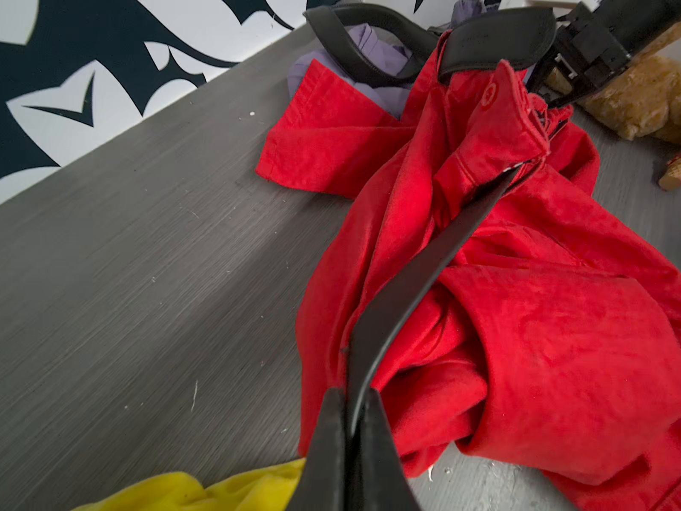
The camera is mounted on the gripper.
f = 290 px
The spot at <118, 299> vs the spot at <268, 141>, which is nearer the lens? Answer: spot at <118, 299>
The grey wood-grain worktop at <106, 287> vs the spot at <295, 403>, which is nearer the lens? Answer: spot at <295, 403>
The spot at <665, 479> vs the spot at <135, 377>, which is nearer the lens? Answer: spot at <665, 479>
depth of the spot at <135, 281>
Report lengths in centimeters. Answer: 30.8
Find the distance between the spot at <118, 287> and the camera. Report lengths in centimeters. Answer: 30.4
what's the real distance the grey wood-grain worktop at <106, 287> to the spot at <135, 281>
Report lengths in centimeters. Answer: 2.8
